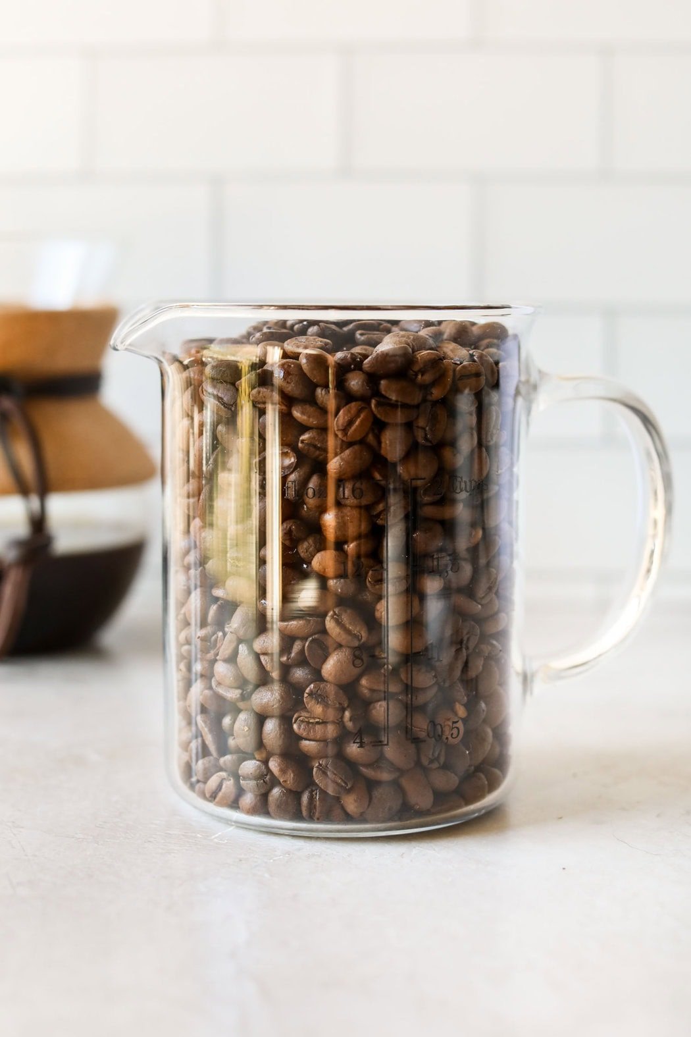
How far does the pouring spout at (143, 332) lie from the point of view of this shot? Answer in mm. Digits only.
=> 421
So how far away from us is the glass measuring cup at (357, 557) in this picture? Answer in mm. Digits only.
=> 396
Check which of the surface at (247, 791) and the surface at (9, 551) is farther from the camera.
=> surface at (9, 551)
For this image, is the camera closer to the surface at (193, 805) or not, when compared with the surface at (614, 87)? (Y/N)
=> Y
